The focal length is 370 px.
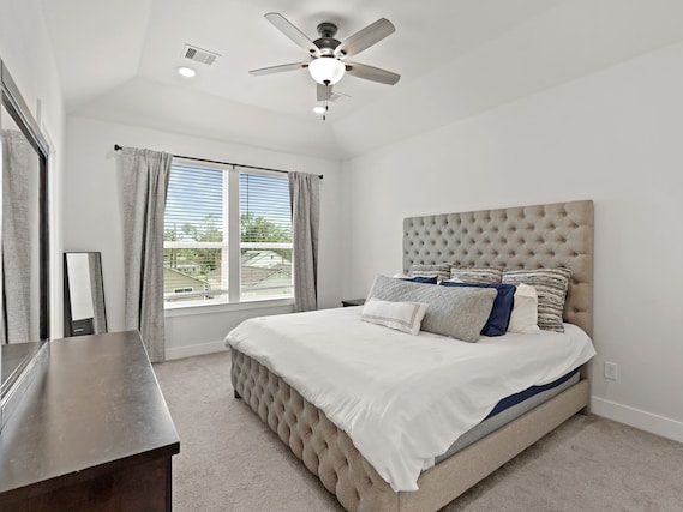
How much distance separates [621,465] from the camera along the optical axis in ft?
7.19

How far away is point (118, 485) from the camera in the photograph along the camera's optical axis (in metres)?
0.87

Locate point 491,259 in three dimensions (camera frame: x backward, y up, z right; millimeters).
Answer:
(-3512, -34, 1418)

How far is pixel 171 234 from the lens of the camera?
4294 millimetres

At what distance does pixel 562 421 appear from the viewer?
2587 millimetres

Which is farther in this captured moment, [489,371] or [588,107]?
[588,107]

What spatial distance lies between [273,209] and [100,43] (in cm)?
272

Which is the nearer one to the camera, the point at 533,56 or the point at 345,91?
the point at 533,56

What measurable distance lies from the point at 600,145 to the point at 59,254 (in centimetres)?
444

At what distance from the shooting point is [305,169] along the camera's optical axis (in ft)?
17.3

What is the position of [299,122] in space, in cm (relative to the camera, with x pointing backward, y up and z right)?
(-462, 165, -52)

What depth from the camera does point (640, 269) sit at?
2.67m

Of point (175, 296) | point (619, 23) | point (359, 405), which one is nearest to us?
point (359, 405)

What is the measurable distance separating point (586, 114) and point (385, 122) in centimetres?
205

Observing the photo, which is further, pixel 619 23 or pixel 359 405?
pixel 619 23

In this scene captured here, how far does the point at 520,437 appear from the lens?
7.12 ft

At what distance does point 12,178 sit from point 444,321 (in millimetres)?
2327

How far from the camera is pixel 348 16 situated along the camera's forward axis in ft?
8.48

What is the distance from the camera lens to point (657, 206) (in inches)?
102

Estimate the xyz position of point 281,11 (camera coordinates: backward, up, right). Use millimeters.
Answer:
(-2536, 1663, -407)

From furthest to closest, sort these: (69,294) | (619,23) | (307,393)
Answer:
1. (69,294)
2. (619,23)
3. (307,393)

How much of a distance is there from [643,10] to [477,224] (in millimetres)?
1897

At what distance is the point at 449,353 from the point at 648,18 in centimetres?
253
